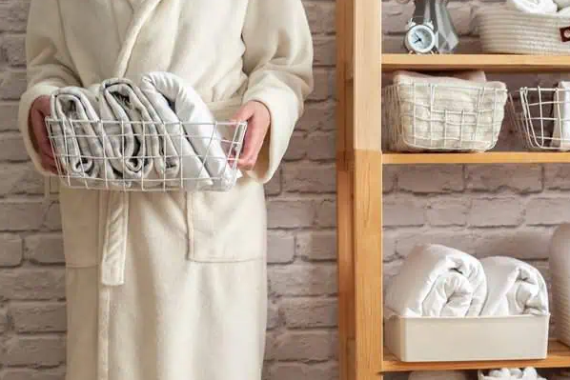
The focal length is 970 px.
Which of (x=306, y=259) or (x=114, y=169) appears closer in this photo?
(x=114, y=169)

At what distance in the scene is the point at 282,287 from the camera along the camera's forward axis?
227cm

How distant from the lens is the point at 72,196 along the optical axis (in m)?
1.95

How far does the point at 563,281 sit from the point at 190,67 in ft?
2.98

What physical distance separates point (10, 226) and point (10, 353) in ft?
0.96

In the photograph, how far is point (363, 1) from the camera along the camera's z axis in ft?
6.23

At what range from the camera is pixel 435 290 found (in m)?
1.93

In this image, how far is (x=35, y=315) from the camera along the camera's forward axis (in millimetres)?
2255

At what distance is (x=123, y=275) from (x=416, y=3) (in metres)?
0.83

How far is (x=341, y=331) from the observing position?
2.24m

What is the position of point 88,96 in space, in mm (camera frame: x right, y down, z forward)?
(-348, -165, 1747)

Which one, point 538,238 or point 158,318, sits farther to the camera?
point 538,238

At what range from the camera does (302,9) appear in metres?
2.03

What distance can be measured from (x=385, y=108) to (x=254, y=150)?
1.24 feet

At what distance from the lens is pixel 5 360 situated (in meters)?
2.26

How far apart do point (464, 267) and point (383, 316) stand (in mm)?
282

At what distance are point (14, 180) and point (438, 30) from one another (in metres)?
1.01

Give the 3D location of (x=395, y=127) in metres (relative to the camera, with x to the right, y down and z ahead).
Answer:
(0.23, -0.13, 1.99)

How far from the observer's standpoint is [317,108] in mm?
2243

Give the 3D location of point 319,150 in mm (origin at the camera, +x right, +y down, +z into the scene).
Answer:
(81, -91, 2253)
